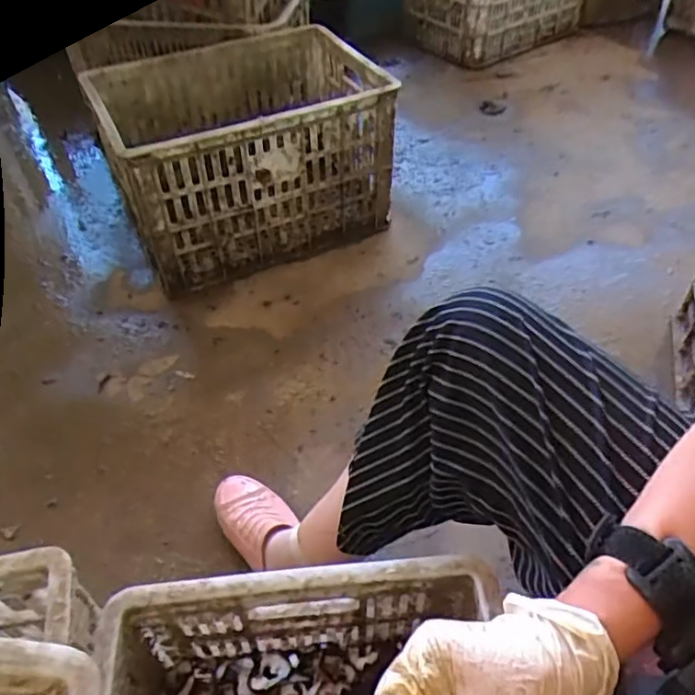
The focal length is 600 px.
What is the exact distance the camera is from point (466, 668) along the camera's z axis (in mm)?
297

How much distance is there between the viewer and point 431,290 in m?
1.193

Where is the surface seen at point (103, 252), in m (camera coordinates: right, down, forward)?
(-0.520, -0.203, 1.288)

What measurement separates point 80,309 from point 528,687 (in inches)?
42.36

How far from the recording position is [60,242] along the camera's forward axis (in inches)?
51.28

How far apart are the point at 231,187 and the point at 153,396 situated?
397mm

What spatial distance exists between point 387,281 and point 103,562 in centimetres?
70.0

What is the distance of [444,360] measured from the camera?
0.508 metres

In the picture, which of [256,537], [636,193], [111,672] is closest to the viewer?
[111,672]

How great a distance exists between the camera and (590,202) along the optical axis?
1.335m

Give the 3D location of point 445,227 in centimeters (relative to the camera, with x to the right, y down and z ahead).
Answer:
(21.8, -26.7, 134.4)

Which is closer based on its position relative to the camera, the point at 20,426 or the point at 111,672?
the point at 111,672

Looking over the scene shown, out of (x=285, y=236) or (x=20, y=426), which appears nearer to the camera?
(x=20, y=426)

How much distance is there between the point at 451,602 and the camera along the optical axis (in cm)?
54.3

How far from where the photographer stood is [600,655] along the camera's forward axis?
295mm

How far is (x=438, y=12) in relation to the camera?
2030 millimetres

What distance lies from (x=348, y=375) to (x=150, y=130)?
0.710 m

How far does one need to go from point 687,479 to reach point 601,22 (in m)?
2.033

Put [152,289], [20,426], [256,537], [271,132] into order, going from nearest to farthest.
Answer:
[256,537] < [20,426] < [271,132] < [152,289]

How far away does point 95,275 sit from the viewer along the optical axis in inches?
48.60

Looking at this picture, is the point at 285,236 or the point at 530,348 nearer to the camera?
the point at 530,348

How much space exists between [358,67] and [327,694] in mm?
1099

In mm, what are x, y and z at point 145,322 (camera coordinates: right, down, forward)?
(-374, -47, 1119)
